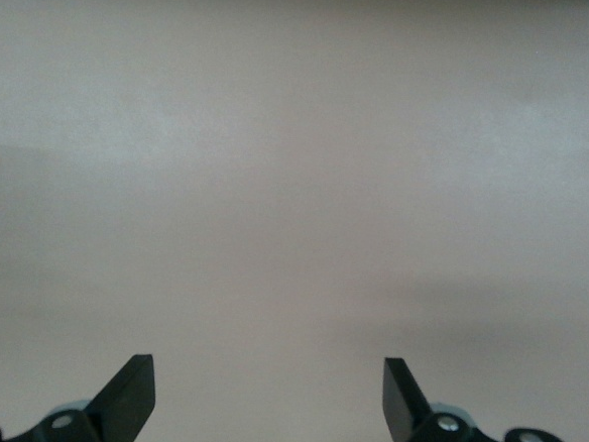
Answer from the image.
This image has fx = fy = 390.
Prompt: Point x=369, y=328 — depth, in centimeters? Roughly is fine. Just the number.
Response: 58

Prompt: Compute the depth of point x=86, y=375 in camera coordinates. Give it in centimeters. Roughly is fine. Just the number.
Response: 59

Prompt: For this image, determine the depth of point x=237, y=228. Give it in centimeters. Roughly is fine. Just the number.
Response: 57

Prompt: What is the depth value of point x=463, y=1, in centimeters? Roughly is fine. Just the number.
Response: 55

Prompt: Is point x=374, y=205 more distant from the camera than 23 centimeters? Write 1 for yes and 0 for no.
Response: 1

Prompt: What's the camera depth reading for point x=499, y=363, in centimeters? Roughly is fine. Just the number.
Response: 58

